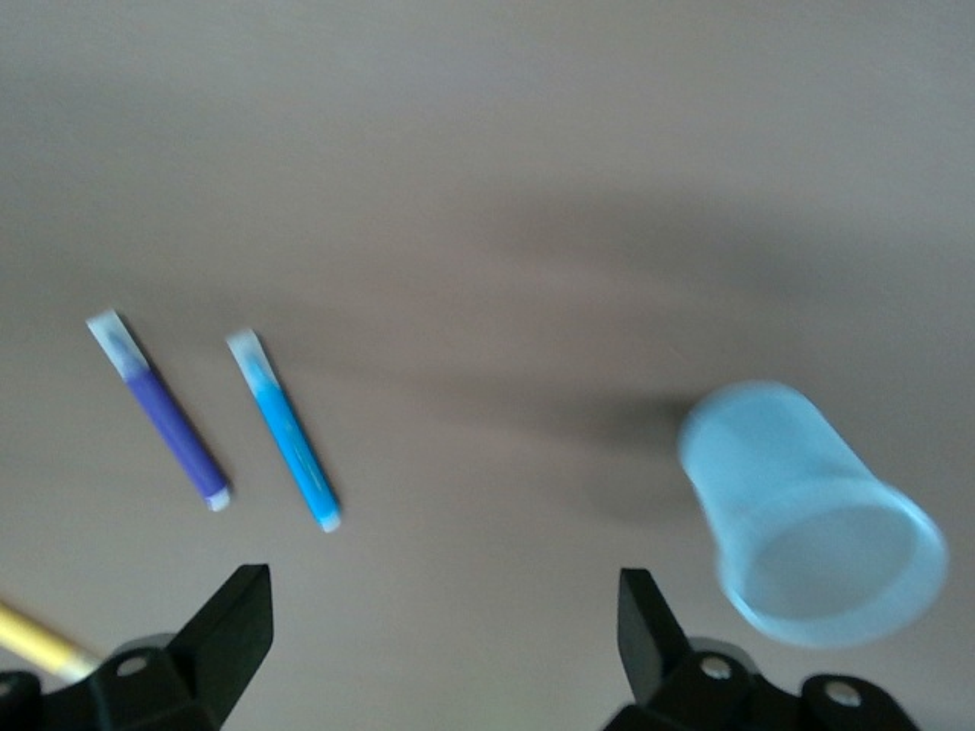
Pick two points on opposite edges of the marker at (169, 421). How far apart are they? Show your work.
True size ≈ 13.5 cm
Opposite edges: (99, 316), (226, 505)
Size in pixels = √((226 - 99)² + (505 - 316)²) = 228 px
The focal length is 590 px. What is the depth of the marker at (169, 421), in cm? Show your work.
Depth = focal length × true size / size in pixels = 590 × 13.5 / 228 = 34.9 cm
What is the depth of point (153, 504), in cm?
38.0
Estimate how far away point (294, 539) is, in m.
0.387
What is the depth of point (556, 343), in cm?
31.7
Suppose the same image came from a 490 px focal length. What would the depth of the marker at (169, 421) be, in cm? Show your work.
Depth = focal length × true size / size in pixels = 490 × 13.5 / 228 = 29.0 cm
